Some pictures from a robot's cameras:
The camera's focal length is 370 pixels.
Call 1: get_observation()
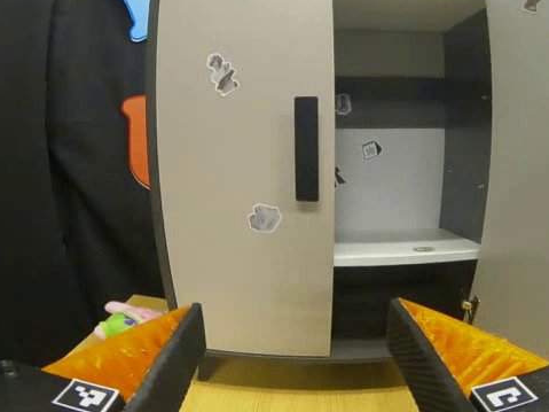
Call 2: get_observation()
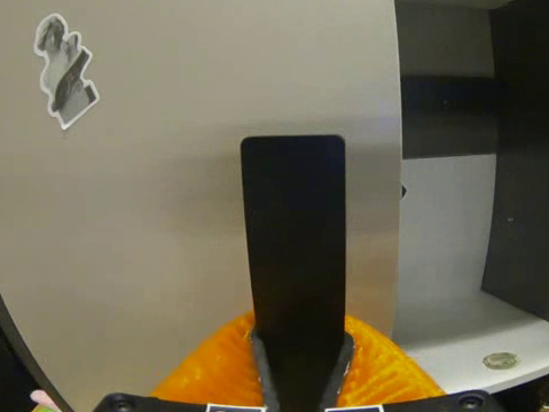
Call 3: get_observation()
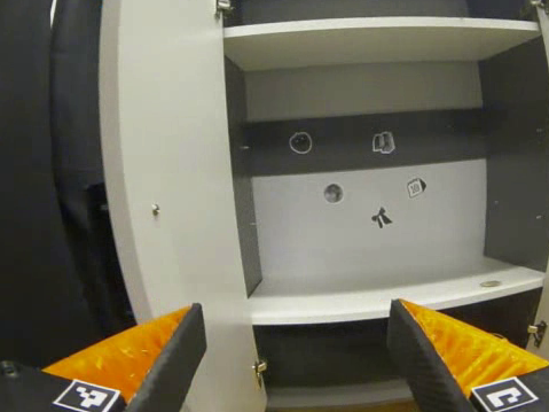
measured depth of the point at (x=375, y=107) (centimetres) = 31.7
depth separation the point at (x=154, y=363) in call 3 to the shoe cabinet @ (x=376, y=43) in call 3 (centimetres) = 12.7
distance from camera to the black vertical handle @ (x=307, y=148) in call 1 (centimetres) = 43.1
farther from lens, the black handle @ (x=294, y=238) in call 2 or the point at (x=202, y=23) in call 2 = point at (x=202, y=23) in call 2
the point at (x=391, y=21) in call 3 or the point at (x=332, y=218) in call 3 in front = point at (x=391, y=21) in call 3
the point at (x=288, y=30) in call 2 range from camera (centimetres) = 13.1
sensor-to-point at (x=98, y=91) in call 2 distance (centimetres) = 14.0
